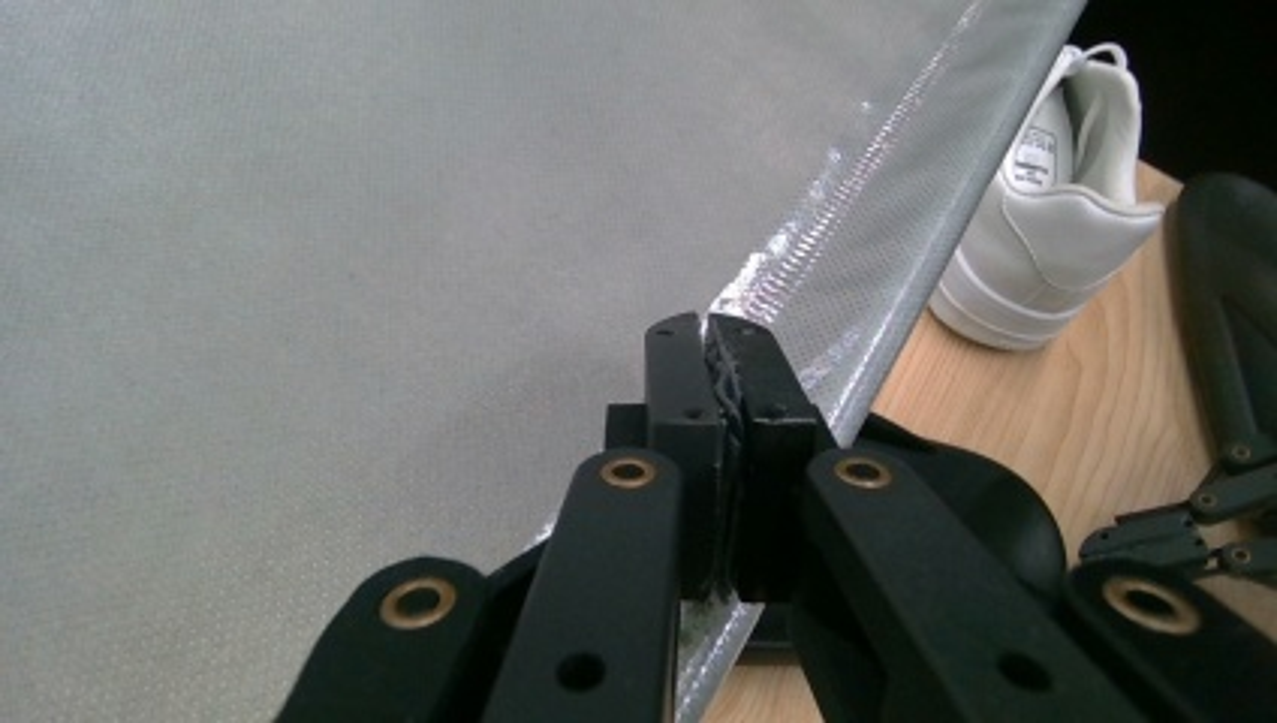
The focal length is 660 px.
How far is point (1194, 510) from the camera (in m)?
0.251
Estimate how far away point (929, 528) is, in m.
0.062
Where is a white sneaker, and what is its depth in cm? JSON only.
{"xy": [1061, 224], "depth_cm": 29.9}
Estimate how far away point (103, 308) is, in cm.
10.1
